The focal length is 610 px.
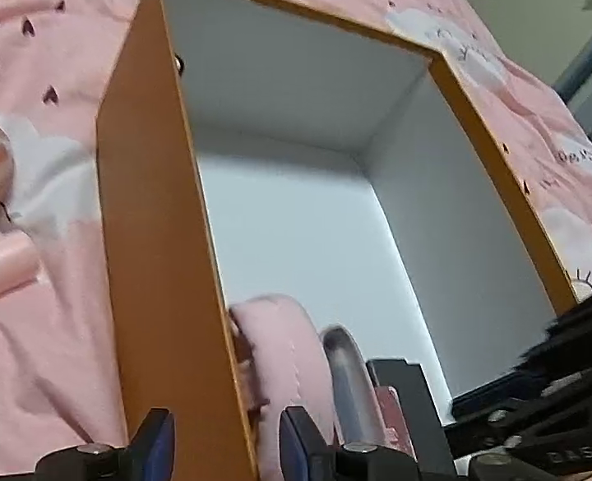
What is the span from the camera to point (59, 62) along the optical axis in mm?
388

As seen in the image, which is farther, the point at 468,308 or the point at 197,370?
the point at 468,308

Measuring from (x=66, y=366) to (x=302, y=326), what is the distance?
4.98 inches

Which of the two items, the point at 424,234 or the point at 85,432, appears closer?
the point at 85,432

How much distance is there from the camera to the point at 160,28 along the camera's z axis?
0.932 ft

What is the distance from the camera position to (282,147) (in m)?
0.459

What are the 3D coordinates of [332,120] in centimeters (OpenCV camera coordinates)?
(2.8, -9.0, 45.7)

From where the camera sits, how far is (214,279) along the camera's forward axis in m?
0.202

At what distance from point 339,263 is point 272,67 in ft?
0.455

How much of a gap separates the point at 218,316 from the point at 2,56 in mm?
294

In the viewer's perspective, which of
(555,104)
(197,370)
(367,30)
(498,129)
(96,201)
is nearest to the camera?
(197,370)

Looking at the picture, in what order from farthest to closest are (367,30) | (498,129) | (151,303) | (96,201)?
(498,129) > (367,30) > (96,201) > (151,303)

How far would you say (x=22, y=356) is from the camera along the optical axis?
0.259 meters

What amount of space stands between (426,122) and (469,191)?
68 millimetres

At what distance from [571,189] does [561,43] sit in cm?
151.6

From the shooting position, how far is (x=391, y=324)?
1.320 feet

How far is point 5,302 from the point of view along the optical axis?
280mm

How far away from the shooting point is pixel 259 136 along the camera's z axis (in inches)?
17.71

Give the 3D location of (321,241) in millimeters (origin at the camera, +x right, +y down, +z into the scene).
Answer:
(18, 0, 418)

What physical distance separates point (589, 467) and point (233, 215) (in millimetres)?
266

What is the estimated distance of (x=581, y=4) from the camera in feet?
6.469

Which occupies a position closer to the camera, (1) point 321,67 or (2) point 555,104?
(1) point 321,67

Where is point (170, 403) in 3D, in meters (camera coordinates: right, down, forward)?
(-0.047, 0.061, 0.221)
